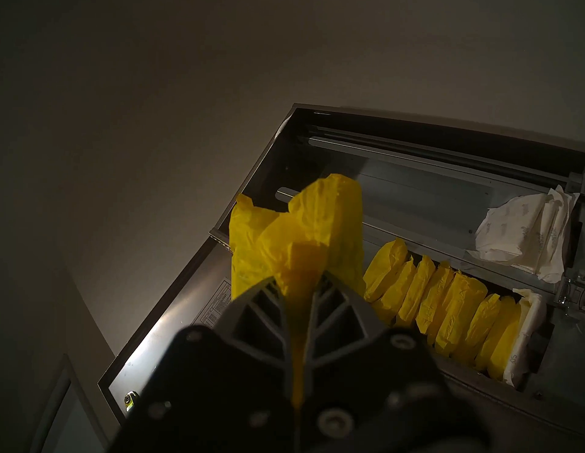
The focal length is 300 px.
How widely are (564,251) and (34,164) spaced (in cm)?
146.0

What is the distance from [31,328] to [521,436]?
1.573 metres

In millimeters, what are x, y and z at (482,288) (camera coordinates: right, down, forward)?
(199, 68, 293)

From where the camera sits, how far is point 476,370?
0.276 m

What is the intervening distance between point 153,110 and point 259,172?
713 mm

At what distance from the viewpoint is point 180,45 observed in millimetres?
972

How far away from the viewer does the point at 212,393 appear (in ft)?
0.214

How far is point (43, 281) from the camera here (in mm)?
1075

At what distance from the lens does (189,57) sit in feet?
3.288

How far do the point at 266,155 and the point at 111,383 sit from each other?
453 millimetres

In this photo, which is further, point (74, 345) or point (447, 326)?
point (74, 345)

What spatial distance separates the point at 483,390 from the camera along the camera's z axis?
24.9 cm

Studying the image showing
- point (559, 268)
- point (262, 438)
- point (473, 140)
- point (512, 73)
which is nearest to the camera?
point (262, 438)

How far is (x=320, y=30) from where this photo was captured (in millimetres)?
648

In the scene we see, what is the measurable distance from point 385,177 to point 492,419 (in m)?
0.374

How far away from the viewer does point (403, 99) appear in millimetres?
500

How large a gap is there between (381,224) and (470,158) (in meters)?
0.150

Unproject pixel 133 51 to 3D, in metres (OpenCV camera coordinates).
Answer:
(-0.660, -0.711, 1.079)

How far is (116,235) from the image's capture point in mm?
748

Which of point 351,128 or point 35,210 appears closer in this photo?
point 351,128

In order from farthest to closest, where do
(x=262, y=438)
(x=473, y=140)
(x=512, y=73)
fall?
(x=512, y=73) → (x=473, y=140) → (x=262, y=438)

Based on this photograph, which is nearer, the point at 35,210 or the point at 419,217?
the point at 419,217

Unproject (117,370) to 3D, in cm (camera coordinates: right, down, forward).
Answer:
(-27.8, 23.2, 44.5)
